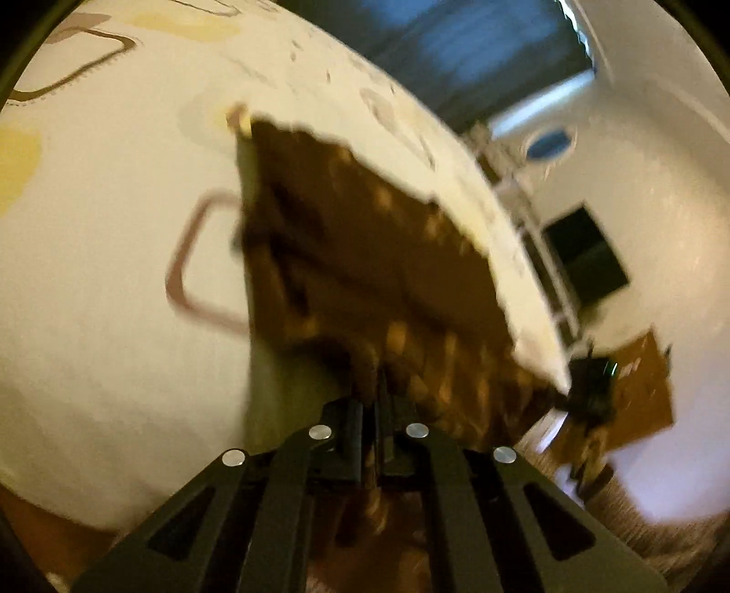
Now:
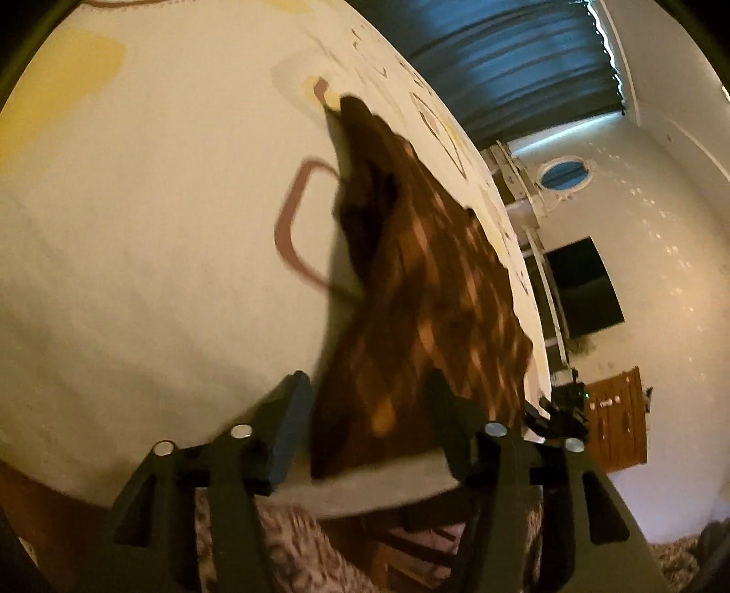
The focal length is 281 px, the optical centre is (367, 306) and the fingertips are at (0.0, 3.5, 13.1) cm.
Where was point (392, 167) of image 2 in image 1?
[299, 183]
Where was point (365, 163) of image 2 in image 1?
[268, 185]
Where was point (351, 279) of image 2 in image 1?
[258, 308]
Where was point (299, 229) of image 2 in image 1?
[192, 272]
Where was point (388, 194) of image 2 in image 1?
[293, 213]
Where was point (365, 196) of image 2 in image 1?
[265, 221]
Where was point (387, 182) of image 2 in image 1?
[287, 197]
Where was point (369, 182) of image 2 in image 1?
[273, 204]
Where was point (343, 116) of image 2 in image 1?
[254, 138]
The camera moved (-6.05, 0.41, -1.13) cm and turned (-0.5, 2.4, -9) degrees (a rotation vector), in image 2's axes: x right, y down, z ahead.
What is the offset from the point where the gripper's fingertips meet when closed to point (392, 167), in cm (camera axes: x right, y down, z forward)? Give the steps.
Same point in image 1: (299, 183)
Lens distortion: too large to triangulate
Estimated depth ≈ 18.8 cm
Right of the camera ≈ 1.8 cm
Down from the camera ≈ -10.2 cm
From the fingertips = (right, down, depth) - fingertips = (1.8, -10.2, 18.8) - (0.0, 3.5, 13.1) = (1.8, -13.7, 5.7) cm
Between the fingers? no
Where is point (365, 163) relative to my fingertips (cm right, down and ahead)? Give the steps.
Same point in image 1: (268, 185)
Lens distortion: too large to triangulate
Estimated depth ≈ 18.6 cm
Right of the camera ≈ -0.1 cm
Down from the camera ≈ -10.4 cm
From the fingertips = (right, down, depth) - fingertips = (-0.1, -10.4, 18.6) - (0.0, 3.5, 13.1) = (-0.1, -13.9, 5.5) cm
Between the fingers? no
